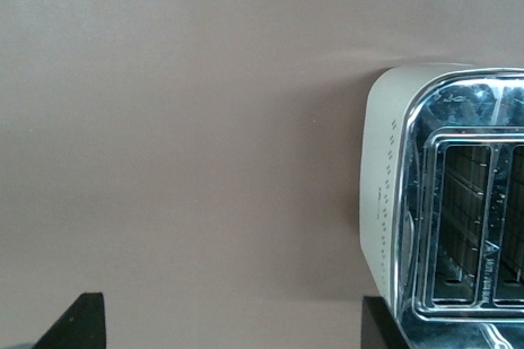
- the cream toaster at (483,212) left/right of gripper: Right
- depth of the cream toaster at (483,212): 35.3 centimeters
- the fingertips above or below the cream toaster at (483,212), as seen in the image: Below
